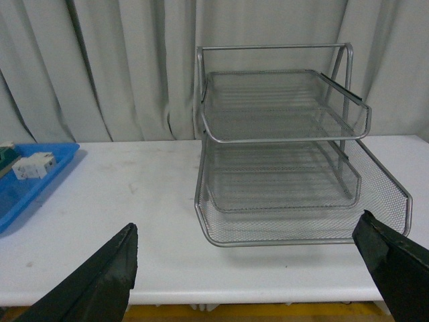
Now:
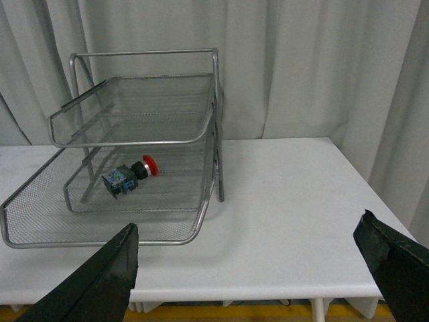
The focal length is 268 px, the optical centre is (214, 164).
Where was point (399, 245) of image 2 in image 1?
on the gripper
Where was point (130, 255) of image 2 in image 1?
on the gripper
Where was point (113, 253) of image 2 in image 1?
on the gripper
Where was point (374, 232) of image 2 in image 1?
on the gripper
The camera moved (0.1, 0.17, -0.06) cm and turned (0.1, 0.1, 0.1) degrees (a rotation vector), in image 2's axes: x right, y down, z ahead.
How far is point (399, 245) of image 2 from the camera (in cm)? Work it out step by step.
Match in image 1: it moves with the camera, so can't triangulate
Estimated depth ≈ 7.8 cm
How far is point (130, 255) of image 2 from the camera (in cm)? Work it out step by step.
Match in image 1: it moves with the camera, so can't triangulate
Estimated depth ≈ 9.0 cm
